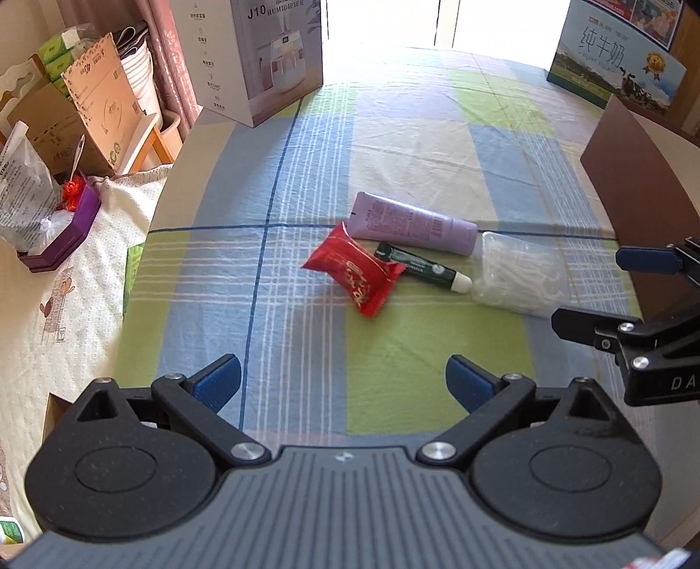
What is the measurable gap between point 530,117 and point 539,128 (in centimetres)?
2.7

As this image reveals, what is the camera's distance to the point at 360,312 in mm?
247

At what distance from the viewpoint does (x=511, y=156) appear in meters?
0.338

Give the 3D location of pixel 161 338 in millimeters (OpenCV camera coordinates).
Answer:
(-149, 49, 235)

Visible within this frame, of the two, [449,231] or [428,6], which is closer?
[449,231]

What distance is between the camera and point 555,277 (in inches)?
9.18

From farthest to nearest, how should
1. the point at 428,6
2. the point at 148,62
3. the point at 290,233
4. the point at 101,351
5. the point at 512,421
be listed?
the point at 428,6
the point at 148,62
the point at 101,351
the point at 290,233
the point at 512,421

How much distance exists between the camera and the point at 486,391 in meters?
0.098

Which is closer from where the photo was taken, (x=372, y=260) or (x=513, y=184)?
(x=372, y=260)

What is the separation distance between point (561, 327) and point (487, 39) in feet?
5.821

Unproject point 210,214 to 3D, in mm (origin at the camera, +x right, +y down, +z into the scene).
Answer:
(-130, -63, 296)

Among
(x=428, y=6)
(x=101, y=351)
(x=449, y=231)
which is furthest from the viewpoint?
(x=428, y=6)

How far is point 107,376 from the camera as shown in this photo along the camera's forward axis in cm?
47.9

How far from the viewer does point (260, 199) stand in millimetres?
303

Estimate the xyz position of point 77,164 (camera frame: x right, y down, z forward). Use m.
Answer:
(-0.802, -0.346, 0.693)

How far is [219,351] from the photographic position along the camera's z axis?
0.760 ft

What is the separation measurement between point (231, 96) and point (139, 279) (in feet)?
0.778

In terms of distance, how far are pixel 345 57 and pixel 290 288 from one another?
433mm

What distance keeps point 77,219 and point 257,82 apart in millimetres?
638

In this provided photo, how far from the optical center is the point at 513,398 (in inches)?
3.12

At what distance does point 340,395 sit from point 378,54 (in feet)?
1.777

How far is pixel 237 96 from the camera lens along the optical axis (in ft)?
1.075

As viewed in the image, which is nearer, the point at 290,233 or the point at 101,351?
the point at 290,233
